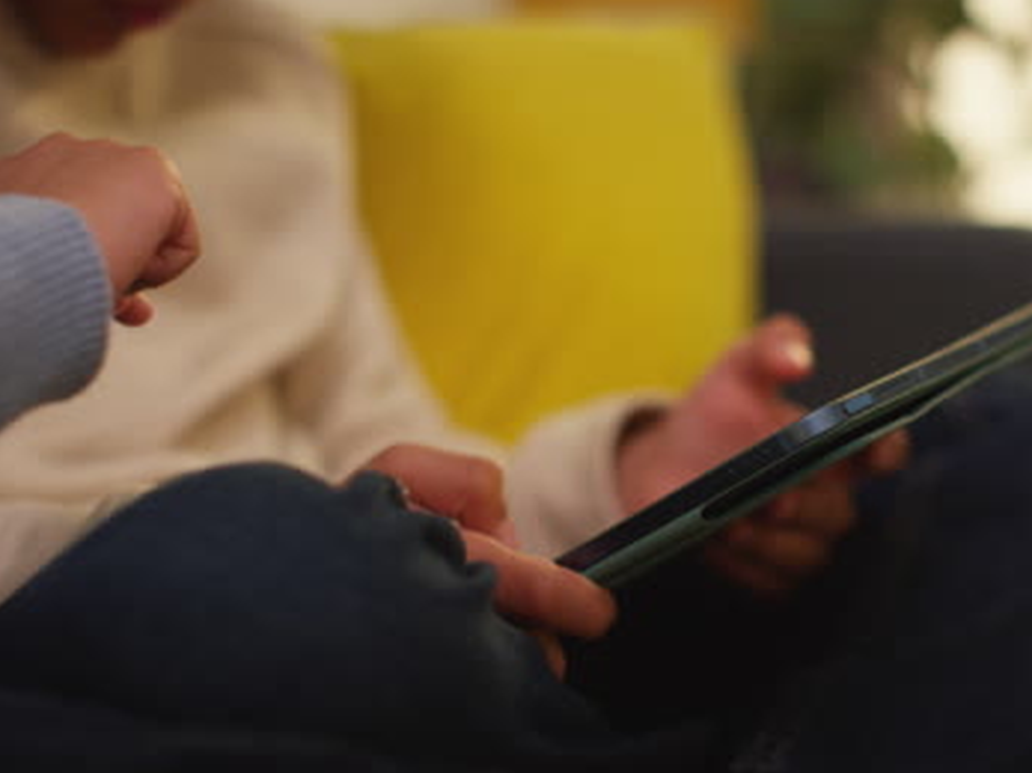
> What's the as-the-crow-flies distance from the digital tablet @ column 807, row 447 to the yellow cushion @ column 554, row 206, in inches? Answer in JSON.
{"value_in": 28.4}
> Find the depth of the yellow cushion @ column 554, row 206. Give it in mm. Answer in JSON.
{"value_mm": 1634}
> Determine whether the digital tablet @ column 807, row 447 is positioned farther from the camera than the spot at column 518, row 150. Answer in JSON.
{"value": false}
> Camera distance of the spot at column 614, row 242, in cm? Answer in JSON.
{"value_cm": 165.6}
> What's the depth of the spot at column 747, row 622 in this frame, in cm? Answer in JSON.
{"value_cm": 115.9}
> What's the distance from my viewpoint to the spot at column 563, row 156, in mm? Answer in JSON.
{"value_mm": 1661}
